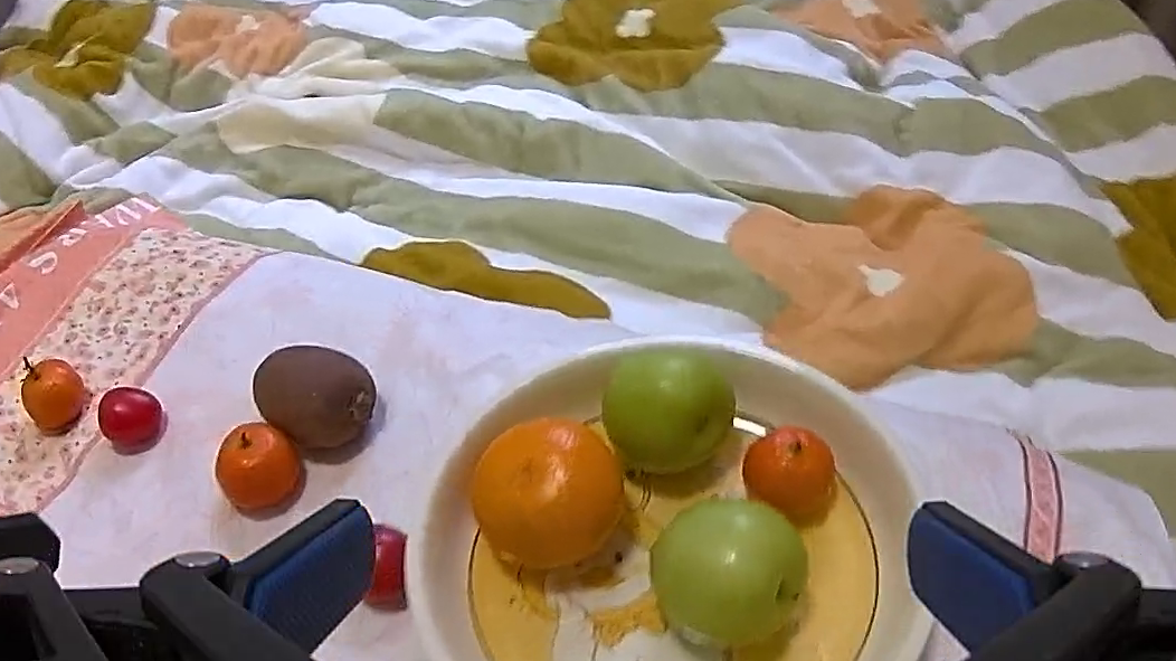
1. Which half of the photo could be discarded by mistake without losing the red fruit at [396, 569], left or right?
right
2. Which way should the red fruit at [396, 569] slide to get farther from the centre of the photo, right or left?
left
